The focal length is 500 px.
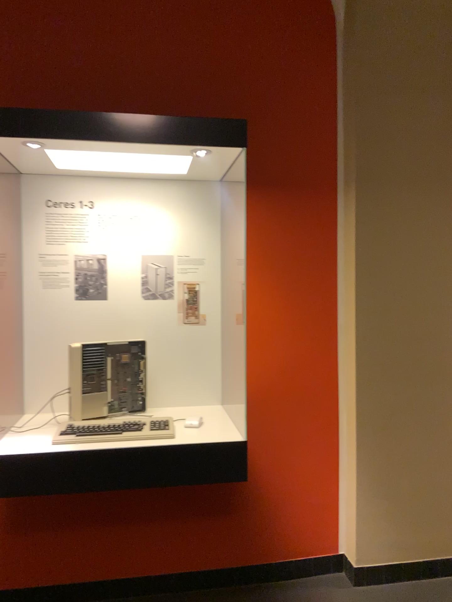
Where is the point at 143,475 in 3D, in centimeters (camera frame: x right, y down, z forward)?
(-29, 64, 178)

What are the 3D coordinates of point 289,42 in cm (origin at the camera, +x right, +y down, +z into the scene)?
(32, -126, 250)

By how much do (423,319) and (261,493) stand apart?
1177 millimetres

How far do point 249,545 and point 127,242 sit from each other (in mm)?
1654

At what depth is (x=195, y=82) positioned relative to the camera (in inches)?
95.0

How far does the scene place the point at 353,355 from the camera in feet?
8.02

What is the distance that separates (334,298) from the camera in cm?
254

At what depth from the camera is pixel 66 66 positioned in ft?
7.55

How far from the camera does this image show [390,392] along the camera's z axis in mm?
2465

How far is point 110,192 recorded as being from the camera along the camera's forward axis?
5.78 feet

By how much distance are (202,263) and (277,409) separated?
3.30ft

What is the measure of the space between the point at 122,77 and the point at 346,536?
2477mm

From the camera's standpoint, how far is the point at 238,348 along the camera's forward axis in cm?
236

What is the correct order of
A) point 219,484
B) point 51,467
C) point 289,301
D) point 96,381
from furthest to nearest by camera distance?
point 289,301, point 219,484, point 96,381, point 51,467

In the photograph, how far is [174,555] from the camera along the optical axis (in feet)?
7.94

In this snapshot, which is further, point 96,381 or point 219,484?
point 219,484

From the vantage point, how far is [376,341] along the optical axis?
96.4 inches

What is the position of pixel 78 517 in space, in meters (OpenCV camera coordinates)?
(-0.68, 1.03, 2.32)

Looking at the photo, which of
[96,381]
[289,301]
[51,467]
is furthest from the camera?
[289,301]

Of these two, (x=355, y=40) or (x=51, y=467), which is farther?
(x=355, y=40)

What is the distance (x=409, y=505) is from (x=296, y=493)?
56 cm

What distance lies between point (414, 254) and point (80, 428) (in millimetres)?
1740

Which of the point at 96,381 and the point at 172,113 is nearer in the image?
the point at 96,381
